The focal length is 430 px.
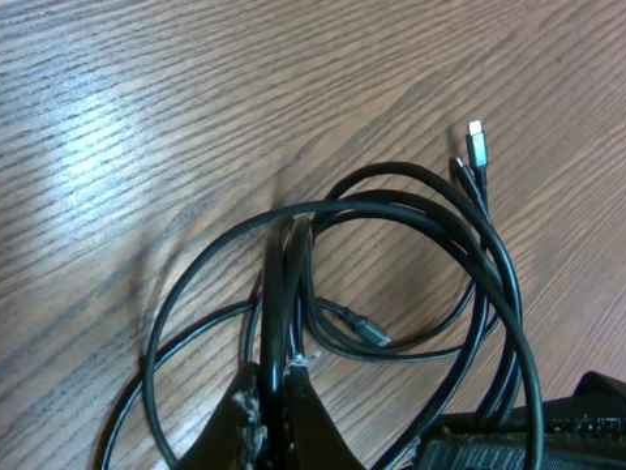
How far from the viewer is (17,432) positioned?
0.503ft

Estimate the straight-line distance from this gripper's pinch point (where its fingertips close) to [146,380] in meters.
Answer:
0.108

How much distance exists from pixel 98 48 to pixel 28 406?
14.2 centimetres

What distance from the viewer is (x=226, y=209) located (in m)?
0.196

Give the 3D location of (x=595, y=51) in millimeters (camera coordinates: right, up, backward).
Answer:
(240, 156, -379)

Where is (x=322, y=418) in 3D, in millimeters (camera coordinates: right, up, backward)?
(1, -29, -68)

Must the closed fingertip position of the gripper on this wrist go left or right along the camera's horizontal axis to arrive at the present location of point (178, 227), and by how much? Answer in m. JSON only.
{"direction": "left", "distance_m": 0.051}

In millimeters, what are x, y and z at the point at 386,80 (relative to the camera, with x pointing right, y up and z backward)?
(42, 88, -246)

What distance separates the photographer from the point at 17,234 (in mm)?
148

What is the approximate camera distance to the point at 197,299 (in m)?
0.191

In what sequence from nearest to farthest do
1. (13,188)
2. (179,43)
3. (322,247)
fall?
(13,188) → (179,43) → (322,247)

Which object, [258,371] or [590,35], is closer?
[258,371]

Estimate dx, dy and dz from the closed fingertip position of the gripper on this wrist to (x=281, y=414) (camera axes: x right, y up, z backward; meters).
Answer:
(0.003, 0.001, 0.016)

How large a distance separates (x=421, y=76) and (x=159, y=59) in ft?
0.521

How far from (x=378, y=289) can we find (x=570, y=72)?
10.11 inches

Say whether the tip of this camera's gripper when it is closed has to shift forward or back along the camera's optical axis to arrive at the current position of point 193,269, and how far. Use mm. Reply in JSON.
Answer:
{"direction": "forward", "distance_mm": 92}

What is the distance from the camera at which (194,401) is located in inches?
7.66

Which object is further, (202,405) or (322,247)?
(322,247)

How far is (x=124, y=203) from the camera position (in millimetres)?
169

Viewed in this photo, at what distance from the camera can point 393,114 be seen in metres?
0.251

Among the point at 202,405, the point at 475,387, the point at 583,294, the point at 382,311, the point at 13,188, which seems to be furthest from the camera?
the point at 583,294

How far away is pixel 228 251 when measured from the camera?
0.198m

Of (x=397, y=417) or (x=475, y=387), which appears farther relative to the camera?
(x=475, y=387)

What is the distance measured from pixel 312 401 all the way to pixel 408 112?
218 millimetres

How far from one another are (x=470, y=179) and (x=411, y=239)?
59 mm

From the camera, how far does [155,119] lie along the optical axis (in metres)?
0.174

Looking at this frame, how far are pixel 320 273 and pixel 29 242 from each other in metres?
0.137
